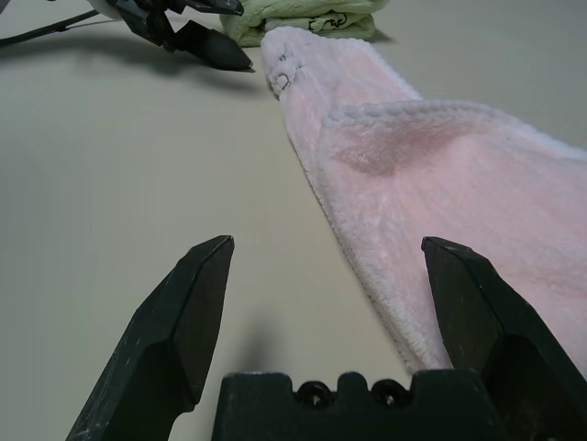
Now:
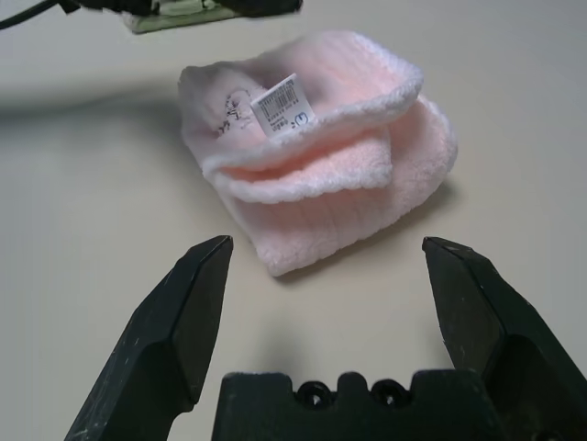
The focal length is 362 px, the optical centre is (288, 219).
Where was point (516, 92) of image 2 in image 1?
out of view
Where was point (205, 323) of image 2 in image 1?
on the gripper
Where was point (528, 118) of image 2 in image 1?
out of view
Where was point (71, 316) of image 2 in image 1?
hidden
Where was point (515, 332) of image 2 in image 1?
on the gripper
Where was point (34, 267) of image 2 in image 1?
[98, 329]
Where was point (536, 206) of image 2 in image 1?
out of view
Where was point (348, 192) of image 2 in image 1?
moved
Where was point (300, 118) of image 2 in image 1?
moved
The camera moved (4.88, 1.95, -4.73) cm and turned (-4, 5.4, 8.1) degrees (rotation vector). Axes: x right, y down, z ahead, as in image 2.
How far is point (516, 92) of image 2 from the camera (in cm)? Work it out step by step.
In image 1: out of view, so can't triangulate
Estimated depth ≈ 33.2 cm
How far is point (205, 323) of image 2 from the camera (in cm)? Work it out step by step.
In image 1: it moves with the camera, so can't triangulate
Estimated depth ≈ 9.5 cm
